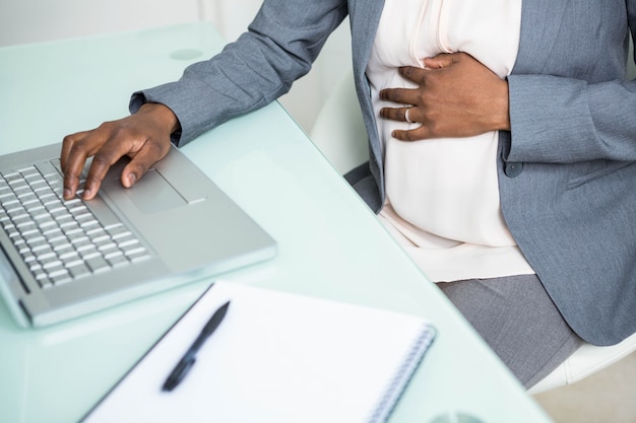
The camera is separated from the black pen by 1.3 m.
